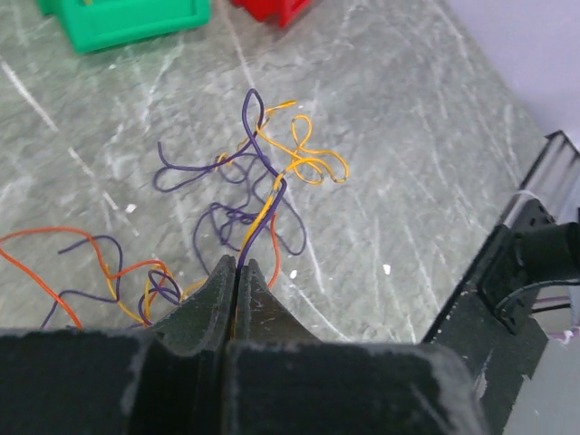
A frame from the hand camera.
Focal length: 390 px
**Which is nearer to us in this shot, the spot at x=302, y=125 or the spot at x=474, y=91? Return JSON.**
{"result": "spot at x=302, y=125"}

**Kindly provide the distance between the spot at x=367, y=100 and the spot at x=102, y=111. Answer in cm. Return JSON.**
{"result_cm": 28.7}

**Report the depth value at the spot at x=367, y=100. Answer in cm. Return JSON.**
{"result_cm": 45.3}

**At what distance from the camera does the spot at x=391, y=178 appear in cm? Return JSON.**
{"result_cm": 43.4}

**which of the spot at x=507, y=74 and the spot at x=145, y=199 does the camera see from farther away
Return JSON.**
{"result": "spot at x=507, y=74"}

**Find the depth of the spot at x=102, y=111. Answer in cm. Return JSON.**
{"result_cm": 29.2}

